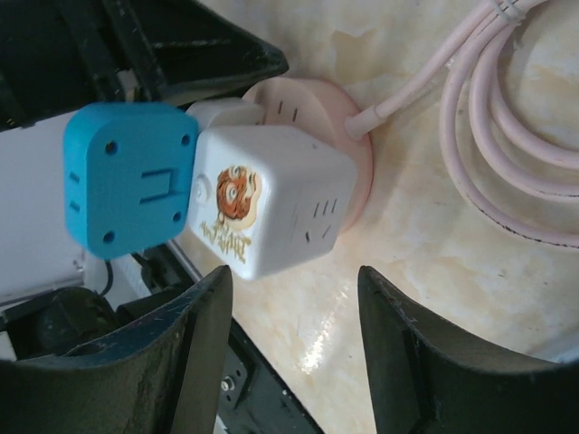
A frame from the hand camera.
Looking at this image, which object is farther from the gripper's fingertips: the pink round socket or the white adaptor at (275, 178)? Answer in JSON.
Answer:
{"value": "pink round socket"}
Could the fingertips reach the blue plug only by traveling more than 52 millimeters in a straight line? Answer in JSON.
Answer:
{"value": true}
